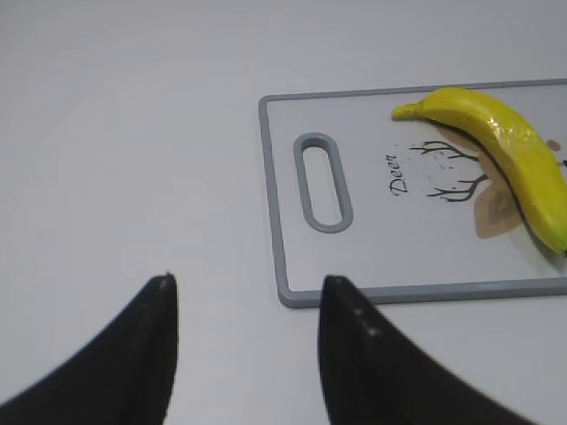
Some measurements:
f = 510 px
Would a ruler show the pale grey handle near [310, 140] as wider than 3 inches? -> no
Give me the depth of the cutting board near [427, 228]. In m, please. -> 0.405 meters from the camera.
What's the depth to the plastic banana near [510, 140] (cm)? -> Around 42.3 centimeters.
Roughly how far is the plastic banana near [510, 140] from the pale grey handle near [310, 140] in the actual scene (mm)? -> roughly 166 millimeters
